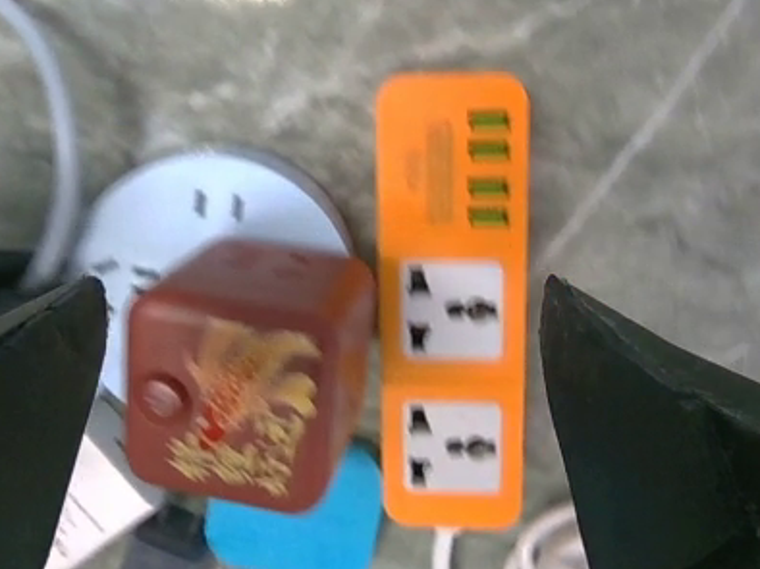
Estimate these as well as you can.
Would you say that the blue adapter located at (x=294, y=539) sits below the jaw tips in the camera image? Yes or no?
Yes.
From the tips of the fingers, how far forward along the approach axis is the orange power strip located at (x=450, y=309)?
Approximately 6 centimeters.
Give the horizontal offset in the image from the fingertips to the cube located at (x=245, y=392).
About 2 centimeters left, I think.
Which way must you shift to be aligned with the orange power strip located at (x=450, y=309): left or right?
Right, judging by the image.
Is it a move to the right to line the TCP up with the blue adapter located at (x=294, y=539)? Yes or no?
No
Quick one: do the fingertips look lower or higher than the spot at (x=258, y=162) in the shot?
The fingertips are lower in the shot.
